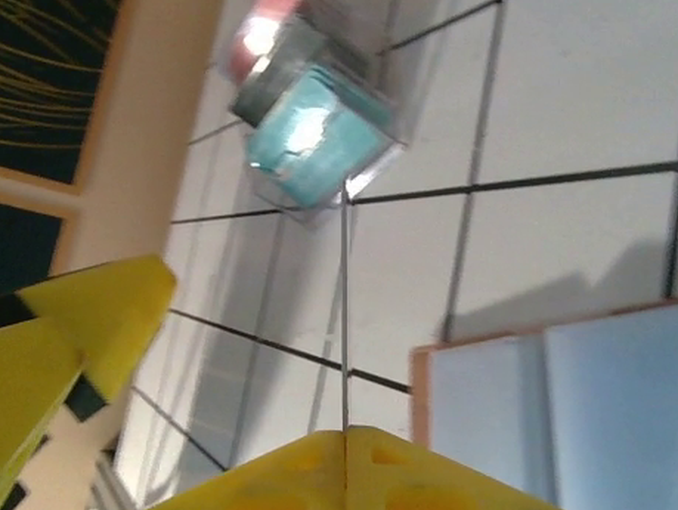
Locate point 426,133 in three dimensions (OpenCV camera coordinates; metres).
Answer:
(0.048, -0.066, 0.319)

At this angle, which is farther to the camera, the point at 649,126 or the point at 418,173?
the point at 418,173

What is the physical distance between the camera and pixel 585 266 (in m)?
0.219

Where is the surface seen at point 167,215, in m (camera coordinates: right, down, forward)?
(-0.223, -0.052, 0.756)

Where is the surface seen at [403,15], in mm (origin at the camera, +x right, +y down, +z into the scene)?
(41, -151, 365)

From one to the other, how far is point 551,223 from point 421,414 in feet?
0.332

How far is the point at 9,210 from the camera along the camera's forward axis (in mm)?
690

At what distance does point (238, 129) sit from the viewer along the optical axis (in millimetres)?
579

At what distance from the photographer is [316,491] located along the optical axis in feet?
0.230

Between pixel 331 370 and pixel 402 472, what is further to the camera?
pixel 331 370

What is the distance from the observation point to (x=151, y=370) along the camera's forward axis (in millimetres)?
649

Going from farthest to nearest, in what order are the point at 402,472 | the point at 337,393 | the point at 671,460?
the point at 337,393 → the point at 671,460 → the point at 402,472

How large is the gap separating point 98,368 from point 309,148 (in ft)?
0.608

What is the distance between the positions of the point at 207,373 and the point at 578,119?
0.379 metres

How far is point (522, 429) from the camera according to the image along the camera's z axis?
0.709 feet

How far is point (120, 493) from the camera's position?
2.076 ft

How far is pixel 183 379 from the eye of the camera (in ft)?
1.819

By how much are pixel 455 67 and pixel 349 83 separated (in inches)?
2.35

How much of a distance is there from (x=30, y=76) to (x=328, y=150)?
1.742 feet

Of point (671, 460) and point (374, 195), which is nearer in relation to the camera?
point (671, 460)

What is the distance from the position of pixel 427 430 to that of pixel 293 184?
0.189m

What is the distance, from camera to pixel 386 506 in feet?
0.223

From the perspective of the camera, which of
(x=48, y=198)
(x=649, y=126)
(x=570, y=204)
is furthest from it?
(x=48, y=198)
